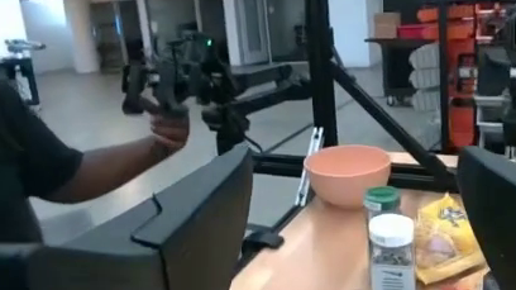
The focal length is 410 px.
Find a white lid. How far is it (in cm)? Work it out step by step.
Position in the image: (390, 224)
Opposite edges: (369, 231), (414, 231)
Apparent span = 414 - 369 = 45 px
Real span ~ 4.4 cm
Distance = focal length * real span / apparent span = 410 * 4.4 / 45 = 40.1 cm
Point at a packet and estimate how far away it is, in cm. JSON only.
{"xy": [445, 243], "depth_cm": 48.1}
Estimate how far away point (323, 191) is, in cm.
66.7
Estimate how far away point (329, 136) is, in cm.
79.0
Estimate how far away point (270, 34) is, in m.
5.242
